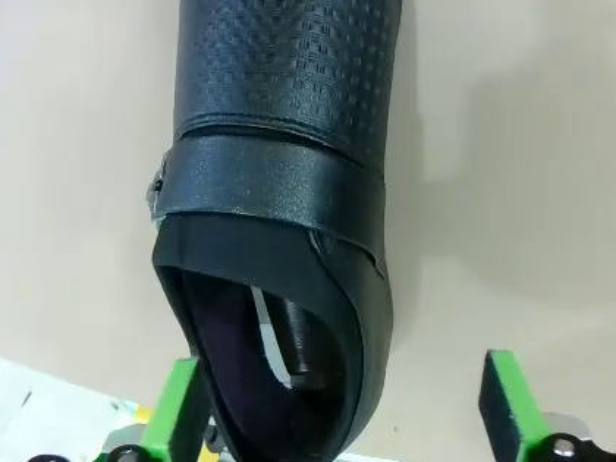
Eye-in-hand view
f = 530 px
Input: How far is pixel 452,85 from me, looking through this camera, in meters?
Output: 0.197 meters, roughly.
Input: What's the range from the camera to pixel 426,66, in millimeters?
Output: Looks like 197 millimeters.
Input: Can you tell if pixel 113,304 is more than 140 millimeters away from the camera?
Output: Yes.
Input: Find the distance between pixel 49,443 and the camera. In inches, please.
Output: Looks like 20.1 inches.
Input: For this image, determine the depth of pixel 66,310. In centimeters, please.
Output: Its depth is about 34.0 centimeters.
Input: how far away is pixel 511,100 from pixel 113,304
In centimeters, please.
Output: Somewhere around 25.6 centimeters.
